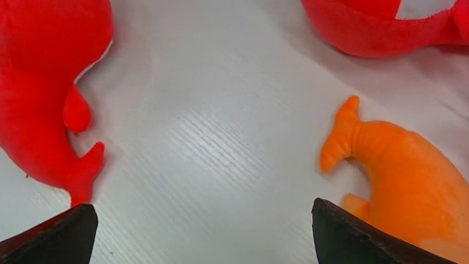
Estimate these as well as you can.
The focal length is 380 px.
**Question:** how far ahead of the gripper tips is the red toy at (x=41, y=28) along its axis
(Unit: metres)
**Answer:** about 0.181 m

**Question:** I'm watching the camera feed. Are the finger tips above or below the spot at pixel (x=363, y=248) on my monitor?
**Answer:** above

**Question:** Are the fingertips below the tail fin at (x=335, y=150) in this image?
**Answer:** yes

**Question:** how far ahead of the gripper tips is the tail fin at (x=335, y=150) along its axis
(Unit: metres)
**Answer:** about 0.116 m

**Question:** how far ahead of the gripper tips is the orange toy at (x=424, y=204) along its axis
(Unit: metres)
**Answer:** about 0.047 m

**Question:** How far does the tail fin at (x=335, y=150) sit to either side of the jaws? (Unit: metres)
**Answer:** right 0.100 m

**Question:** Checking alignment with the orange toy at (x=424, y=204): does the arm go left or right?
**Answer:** right

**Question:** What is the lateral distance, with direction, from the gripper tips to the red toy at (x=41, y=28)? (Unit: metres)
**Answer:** left 0.128 m

